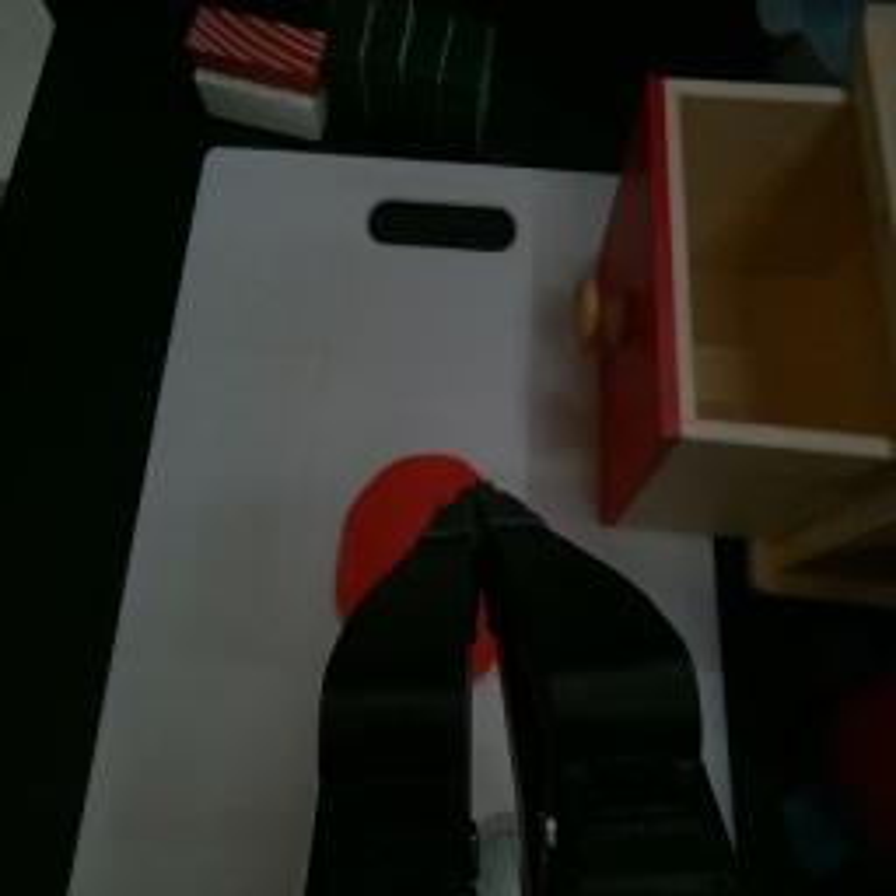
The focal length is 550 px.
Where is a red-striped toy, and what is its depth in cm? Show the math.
Position in the image: (253, 47)
Endpoints: (190, 57), (320, 87)
Size in the image = √((320 - 190)² + (87 - 57)²) = 133 px
True size ≈ 7.9 cm
Distance = focal length · true size / size in the image = 550 · 7.9 / 133 = 32.7 cm
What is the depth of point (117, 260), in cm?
30.5
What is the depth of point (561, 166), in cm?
32.5
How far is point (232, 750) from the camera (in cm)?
24.3
